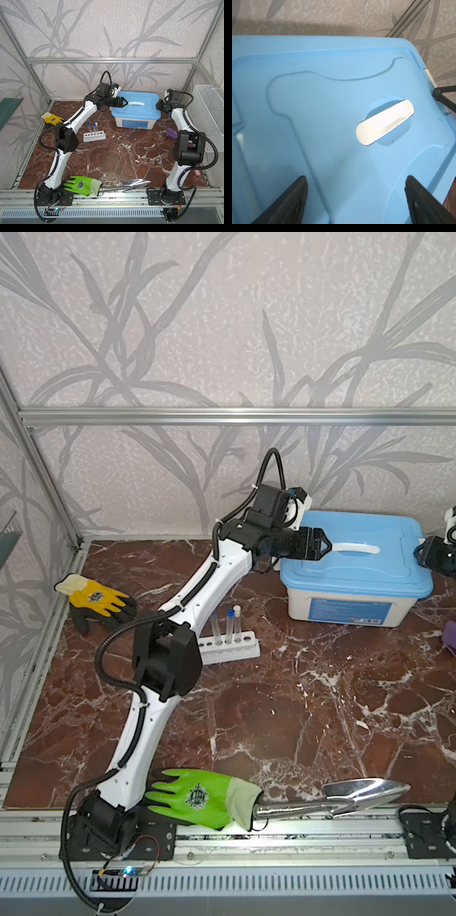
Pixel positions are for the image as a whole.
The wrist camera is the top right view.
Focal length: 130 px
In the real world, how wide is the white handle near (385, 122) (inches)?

1.0

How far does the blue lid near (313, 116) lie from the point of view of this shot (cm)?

11.7

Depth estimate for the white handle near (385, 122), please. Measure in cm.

15.6

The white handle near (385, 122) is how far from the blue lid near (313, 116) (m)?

0.085

